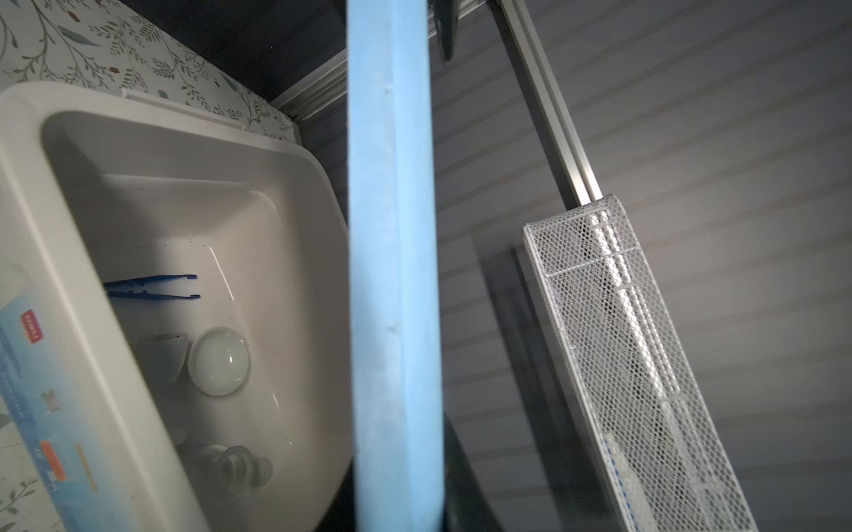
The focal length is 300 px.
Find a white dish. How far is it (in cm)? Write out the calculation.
Pixel: (219, 360)
Opposite edges: (211, 329), (225, 395)
Size in pixels = √((225 − 211)² + (395 − 329)²) = 67 px
Physical size ≈ 7.0 cm
Depth = focal length × physical size ÷ size in pixels = 300 × 7.0 ÷ 67 = 31.3 cm
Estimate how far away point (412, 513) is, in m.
0.054
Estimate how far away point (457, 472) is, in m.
0.067
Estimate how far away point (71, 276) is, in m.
0.119
